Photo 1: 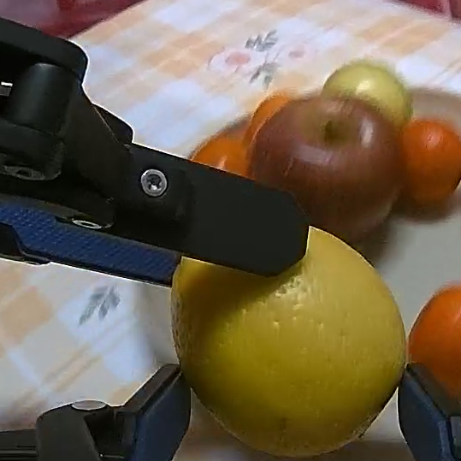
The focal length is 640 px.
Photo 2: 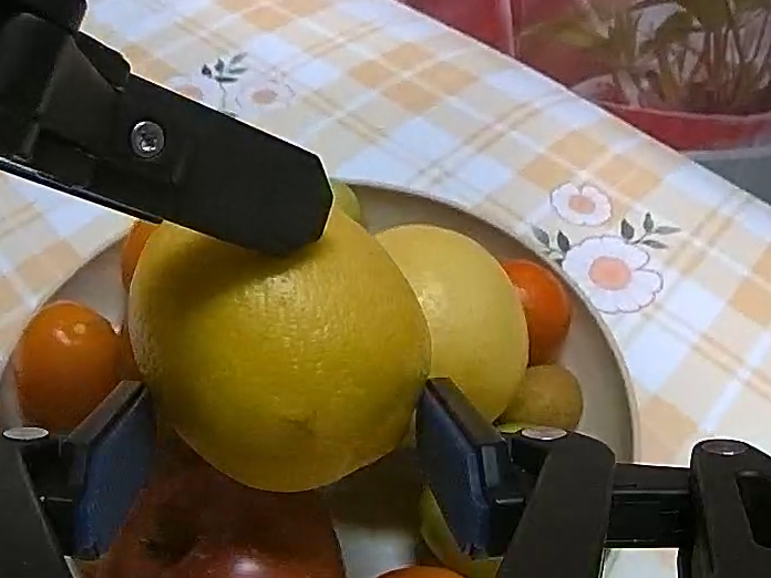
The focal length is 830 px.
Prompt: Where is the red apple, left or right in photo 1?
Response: right

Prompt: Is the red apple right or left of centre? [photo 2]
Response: left

